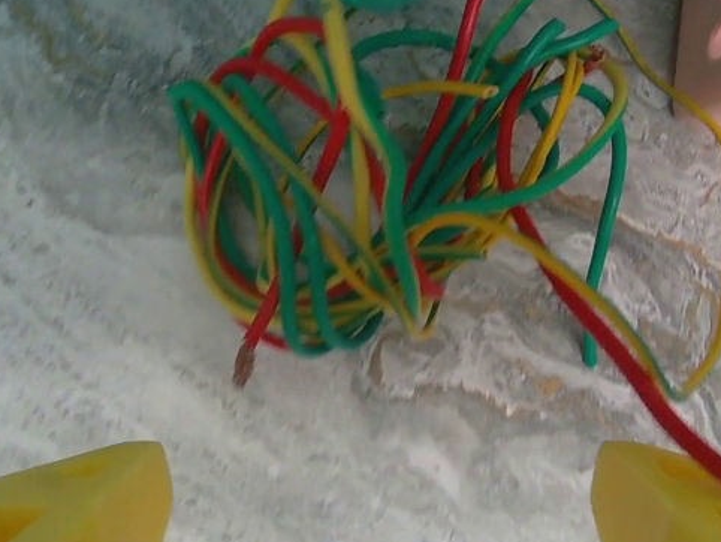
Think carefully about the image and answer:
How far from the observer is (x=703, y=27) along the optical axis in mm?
139

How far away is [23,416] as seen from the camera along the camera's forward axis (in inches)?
5.64

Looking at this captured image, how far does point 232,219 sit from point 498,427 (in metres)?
0.085

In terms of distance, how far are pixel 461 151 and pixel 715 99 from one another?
61mm

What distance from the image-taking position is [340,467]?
14.8 cm

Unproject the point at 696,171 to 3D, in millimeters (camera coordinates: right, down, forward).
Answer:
(90, -27, 154)

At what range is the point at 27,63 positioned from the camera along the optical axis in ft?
0.472

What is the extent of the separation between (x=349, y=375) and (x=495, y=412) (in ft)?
0.127

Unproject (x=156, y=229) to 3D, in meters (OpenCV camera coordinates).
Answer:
(-0.050, -0.010, 0.146)

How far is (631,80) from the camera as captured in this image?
6.02 inches

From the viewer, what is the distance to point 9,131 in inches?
5.65

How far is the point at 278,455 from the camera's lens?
14.7cm

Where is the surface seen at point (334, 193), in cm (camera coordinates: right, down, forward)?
(-0.7, -1.9, 14.7)

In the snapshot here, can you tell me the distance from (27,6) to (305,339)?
108 mm

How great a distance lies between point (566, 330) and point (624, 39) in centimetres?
7.9

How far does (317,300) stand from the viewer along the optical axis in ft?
0.401

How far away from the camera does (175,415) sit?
0.477ft

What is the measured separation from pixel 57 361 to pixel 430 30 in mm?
123
